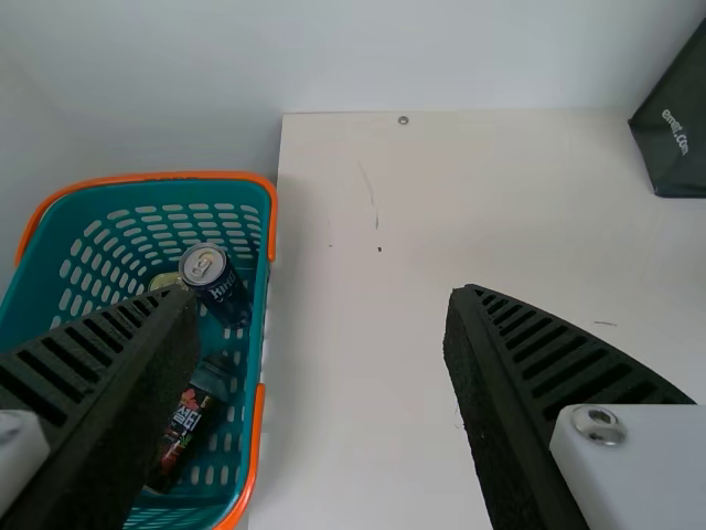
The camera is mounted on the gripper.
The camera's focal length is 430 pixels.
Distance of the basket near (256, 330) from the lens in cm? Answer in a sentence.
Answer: It's about 39.6 centimetres away.
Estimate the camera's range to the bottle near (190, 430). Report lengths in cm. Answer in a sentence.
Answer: It's about 48.9 centimetres away.
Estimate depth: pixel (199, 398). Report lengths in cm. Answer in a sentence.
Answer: Its depth is about 50.1 centimetres.
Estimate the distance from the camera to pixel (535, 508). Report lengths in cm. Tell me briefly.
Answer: Approximately 6.1 centimetres.
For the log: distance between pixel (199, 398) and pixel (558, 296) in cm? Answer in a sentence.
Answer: I'd say 42.5 centimetres.
